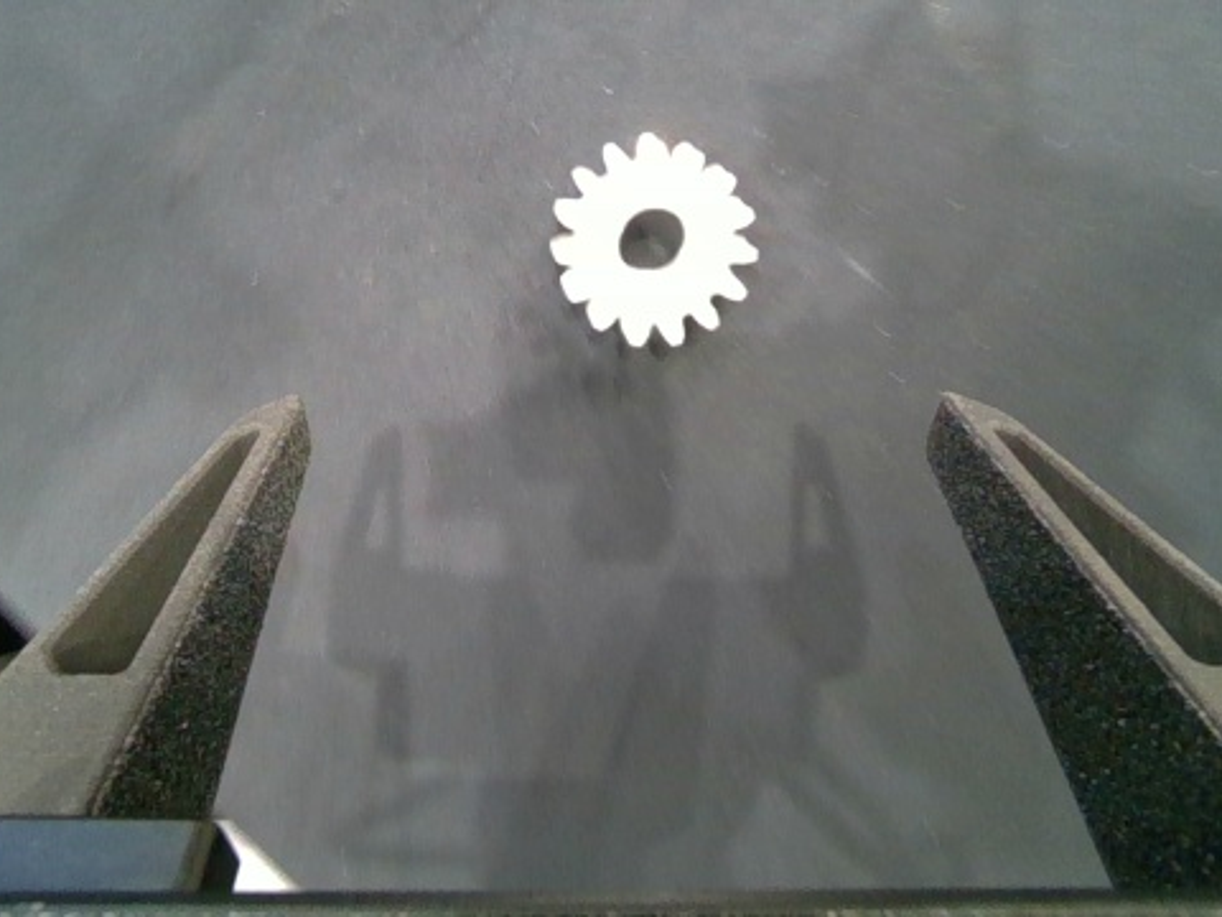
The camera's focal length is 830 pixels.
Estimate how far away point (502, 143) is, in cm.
19.5
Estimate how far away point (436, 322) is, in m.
0.199
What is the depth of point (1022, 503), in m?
0.099
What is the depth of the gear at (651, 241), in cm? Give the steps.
Actual size ≈ 3.9 cm
Endpoints: (588, 311), (719, 168)
Size in the image = √((719 − 588)² + (311 − 168)²) = 194 px
Distance = focal length × actual size ÷ size in the image = 830 × 3.9 ÷ 194 = 16.7 cm
